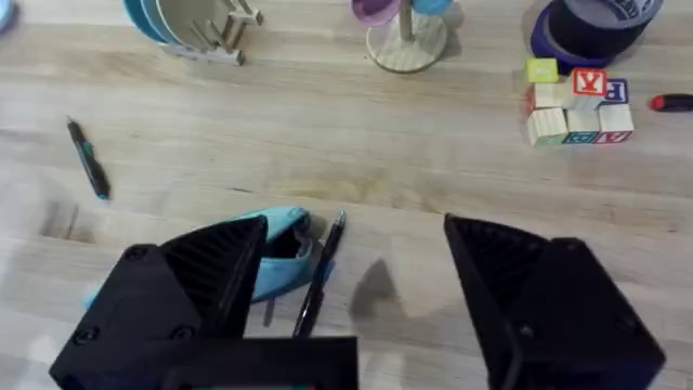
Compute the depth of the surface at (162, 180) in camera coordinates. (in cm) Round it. 50 centimeters
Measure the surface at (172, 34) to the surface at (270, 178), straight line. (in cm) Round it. 21 centimeters
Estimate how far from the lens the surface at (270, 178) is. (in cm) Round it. 47 centimeters
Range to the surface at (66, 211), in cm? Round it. 50 centimeters
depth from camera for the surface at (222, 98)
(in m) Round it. 0.52 meters
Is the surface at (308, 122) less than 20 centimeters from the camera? no
